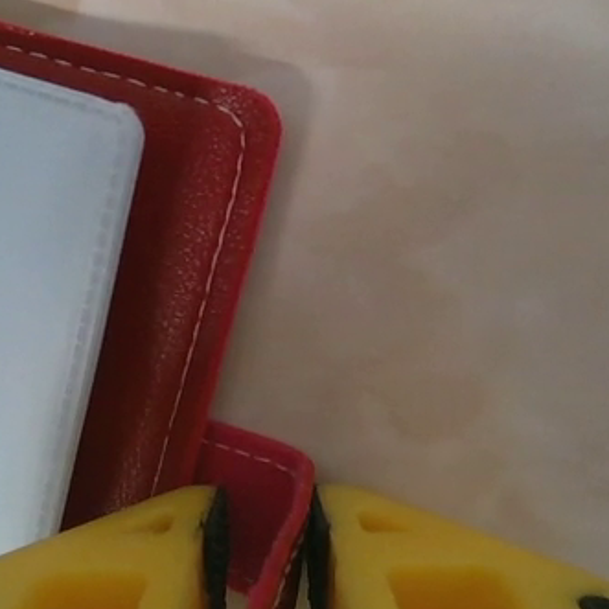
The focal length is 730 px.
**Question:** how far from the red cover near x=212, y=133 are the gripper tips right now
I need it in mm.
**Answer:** Distance is 50mm.

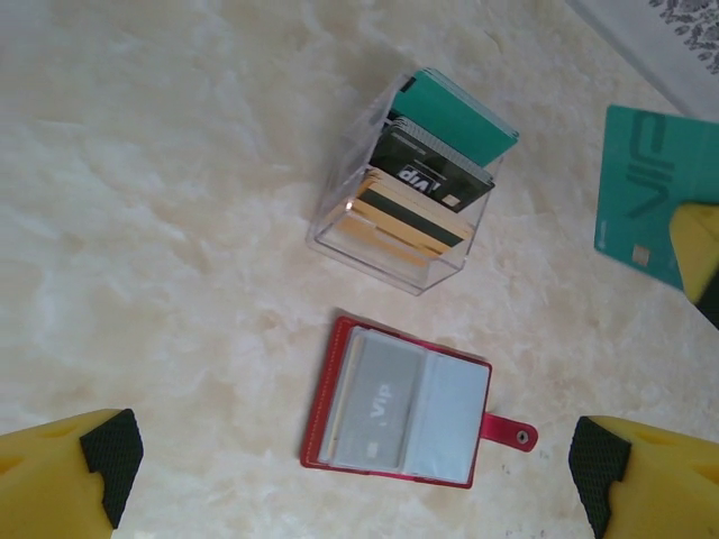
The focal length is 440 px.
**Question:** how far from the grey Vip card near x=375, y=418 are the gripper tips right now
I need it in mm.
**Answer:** Distance is 235mm.

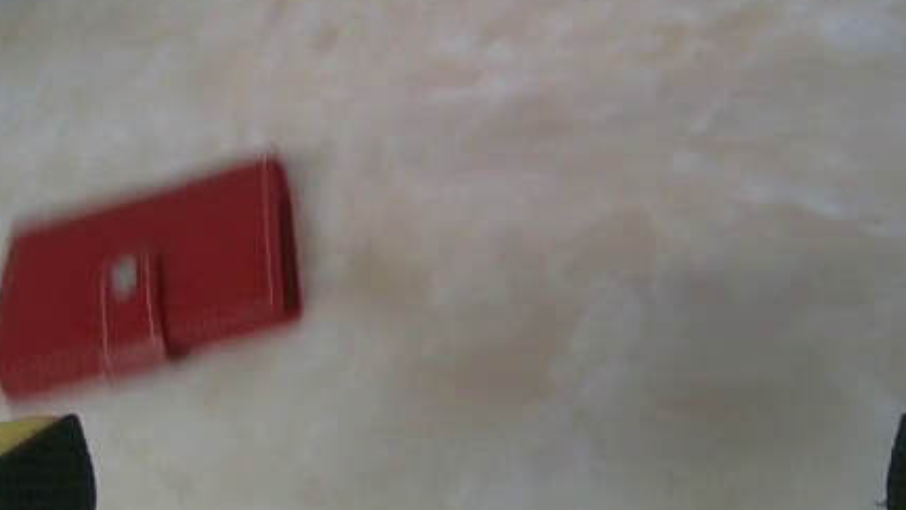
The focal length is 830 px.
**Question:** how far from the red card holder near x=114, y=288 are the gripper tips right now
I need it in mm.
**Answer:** Distance is 227mm.

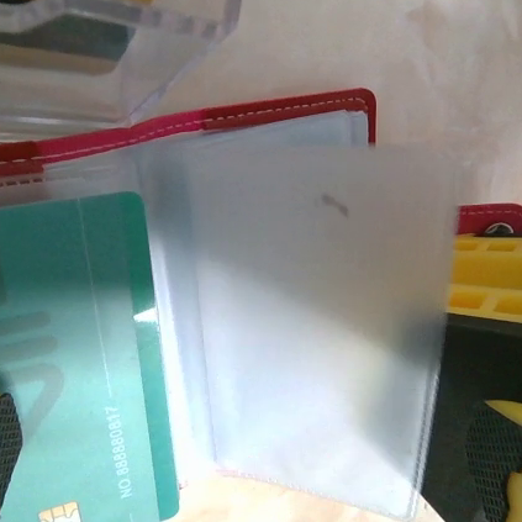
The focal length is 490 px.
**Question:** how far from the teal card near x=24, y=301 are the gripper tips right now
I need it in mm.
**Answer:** Distance is 48mm.

